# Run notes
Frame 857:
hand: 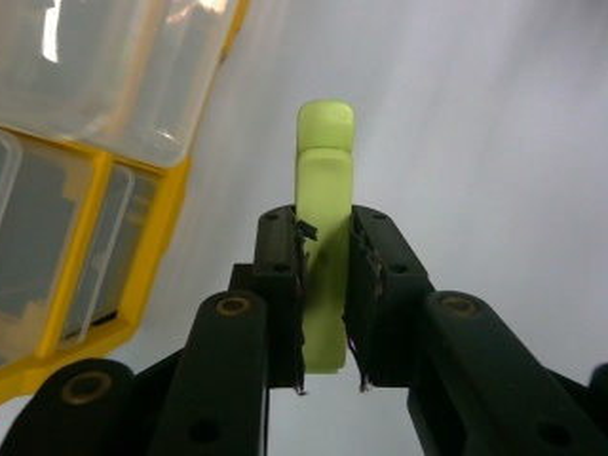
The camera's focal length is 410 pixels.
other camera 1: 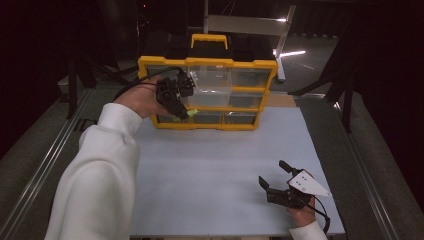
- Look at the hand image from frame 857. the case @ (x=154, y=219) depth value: 31.6cm
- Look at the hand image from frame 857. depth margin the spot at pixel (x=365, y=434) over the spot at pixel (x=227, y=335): 26.9cm
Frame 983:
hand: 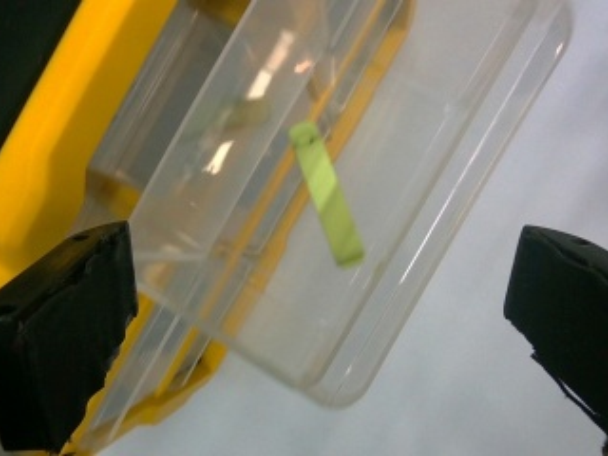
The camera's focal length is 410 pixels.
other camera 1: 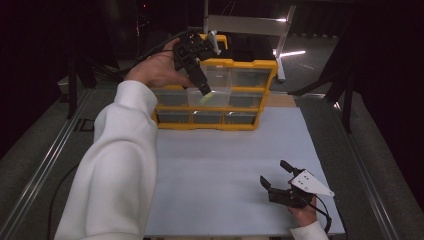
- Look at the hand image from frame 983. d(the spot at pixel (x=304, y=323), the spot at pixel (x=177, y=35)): 27.8cm
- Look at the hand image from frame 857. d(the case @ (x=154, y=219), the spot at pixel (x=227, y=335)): 27.4cm
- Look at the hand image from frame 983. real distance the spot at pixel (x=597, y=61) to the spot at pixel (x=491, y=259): 19.8cm
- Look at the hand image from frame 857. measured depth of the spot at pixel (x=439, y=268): 32.8cm
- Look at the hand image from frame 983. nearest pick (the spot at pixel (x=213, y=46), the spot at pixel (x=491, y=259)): the spot at pixel (x=213, y=46)
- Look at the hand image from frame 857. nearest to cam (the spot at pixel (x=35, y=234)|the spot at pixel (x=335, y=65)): the spot at pixel (x=35, y=234)
